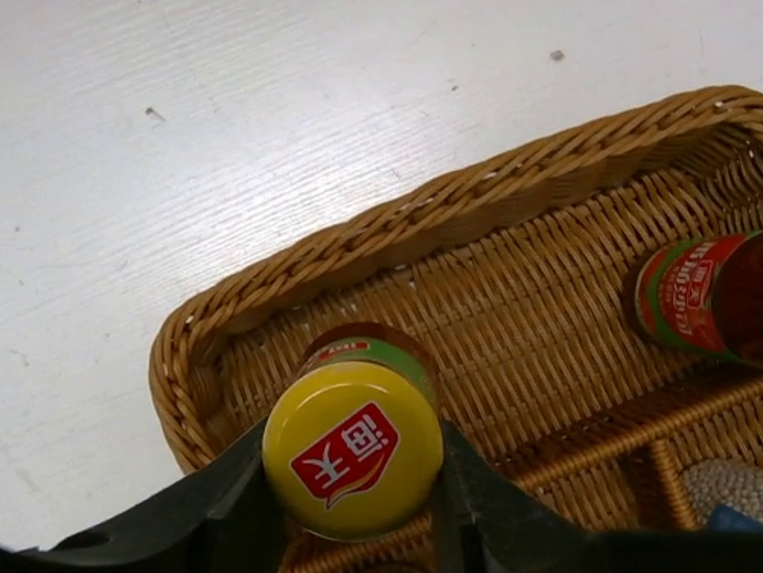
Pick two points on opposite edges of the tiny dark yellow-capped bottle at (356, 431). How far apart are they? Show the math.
Physical span ≈ 3.2 cm
Opposite edges: (283, 395), (437, 472)
Span in pixels = √((437 - 283)² + (472 - 395)²) = 172 px
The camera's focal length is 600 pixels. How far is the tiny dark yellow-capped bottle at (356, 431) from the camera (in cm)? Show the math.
Distance from the camera = focal length · physical span / span in pixels = 600 · 3.2 / 172 = 11.2 cm
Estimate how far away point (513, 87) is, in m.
0.303
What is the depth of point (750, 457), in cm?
31.1
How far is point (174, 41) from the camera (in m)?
0.295
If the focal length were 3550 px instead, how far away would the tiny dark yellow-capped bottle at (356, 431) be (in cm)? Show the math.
Distance from the camera = focal length · physical span / span in pixels = 3550 · 3.2 / 172 = 66.0 cm
